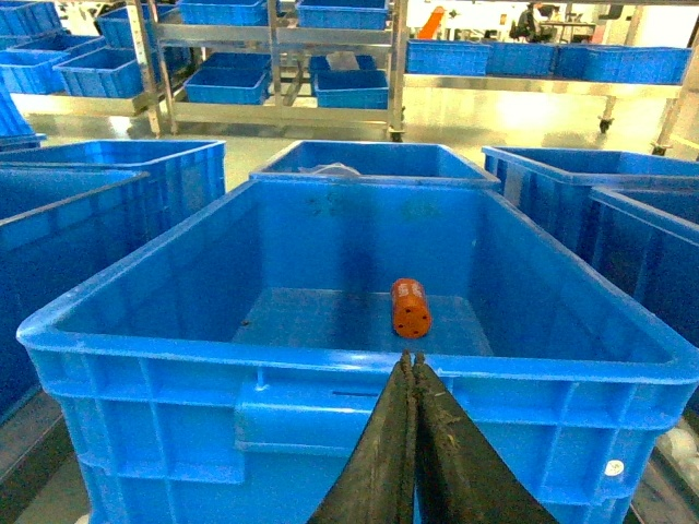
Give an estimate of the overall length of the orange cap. 7.3 cm
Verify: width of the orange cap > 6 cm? No
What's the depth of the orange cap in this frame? 50.1 cm
